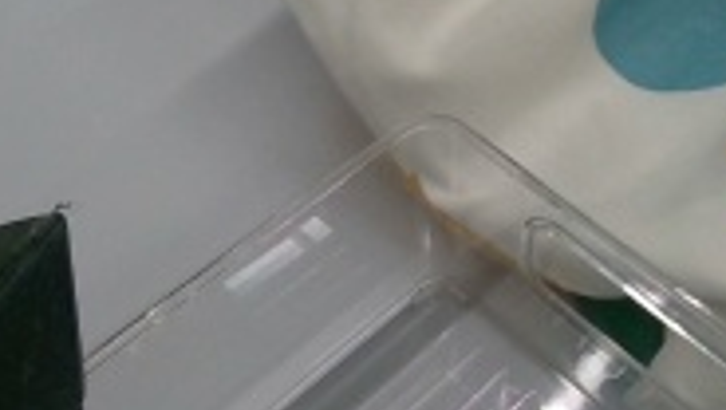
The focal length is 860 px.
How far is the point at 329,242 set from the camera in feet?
1.046

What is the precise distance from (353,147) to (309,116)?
0.029 m

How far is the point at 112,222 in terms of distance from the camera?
0.371 meters

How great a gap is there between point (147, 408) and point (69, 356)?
0.771 feet

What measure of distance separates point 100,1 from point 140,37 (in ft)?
0.166

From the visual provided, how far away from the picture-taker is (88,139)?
408mm

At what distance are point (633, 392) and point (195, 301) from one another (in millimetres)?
166

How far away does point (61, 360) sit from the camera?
0.090m

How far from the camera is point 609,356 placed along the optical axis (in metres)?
0.252

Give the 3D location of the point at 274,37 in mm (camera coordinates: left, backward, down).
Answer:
(41, -391, -77)

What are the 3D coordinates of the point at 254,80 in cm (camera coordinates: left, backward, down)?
(4.8, -38.2, -5.5)

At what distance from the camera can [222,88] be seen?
0.387 meters

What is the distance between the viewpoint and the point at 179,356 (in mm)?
320

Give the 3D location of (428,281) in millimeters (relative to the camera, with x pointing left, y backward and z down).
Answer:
(-22, -293, 26)

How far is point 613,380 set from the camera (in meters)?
0.249

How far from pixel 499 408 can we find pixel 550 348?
2.4cm

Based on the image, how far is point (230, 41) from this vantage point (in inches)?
15.84
